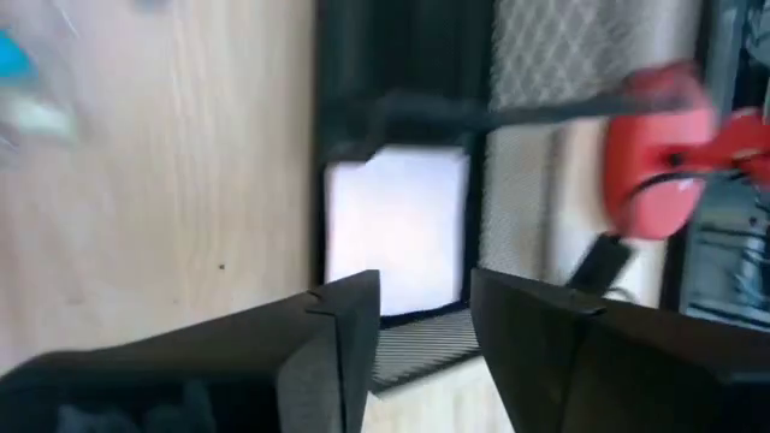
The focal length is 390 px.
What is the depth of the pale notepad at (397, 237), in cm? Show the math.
Real span ≈ 9.1 cm
Edge pixels: (397, 147), (397, 314)
Span in the image = 314 − 147 = 167 px
Depth = focal length × real span / span in the image = 390 × 9.1 / 167 = 21.3 cm
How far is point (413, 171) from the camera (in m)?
0.207
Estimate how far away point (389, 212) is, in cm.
20.2
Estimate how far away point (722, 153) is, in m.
0.271
